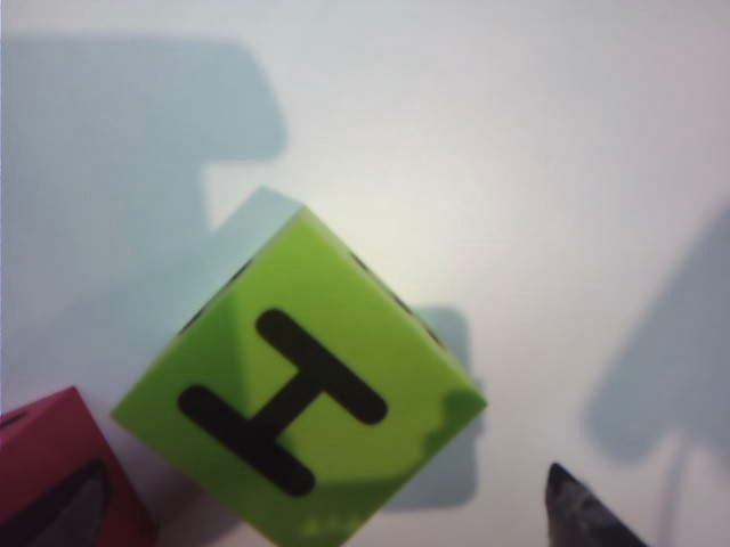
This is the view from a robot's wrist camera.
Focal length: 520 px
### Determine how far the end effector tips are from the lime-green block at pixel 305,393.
16 millimeters

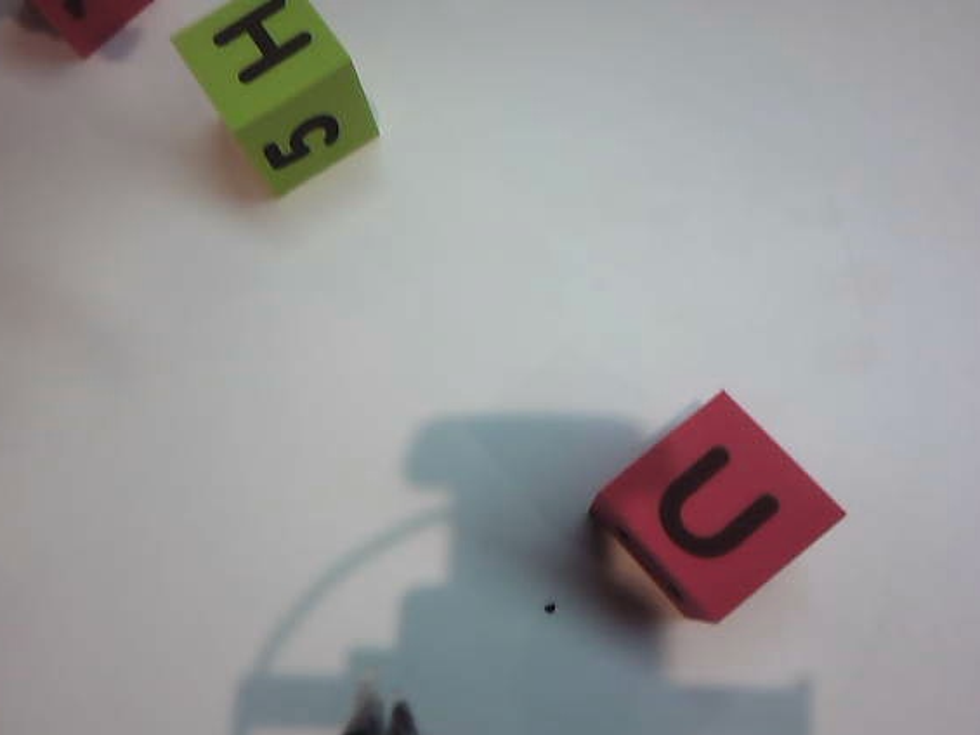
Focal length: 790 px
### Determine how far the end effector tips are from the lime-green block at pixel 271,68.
258 millimeters

